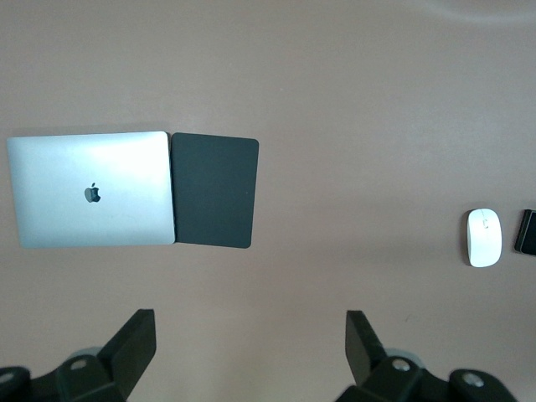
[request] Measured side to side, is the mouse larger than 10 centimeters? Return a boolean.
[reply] false
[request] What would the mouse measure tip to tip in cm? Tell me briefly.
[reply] The actual length of the mouse is close to 11.1 centimeters.
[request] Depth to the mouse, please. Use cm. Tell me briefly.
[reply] Relative to the camera, the mouse sits at a depth of 59.5 centimeters.
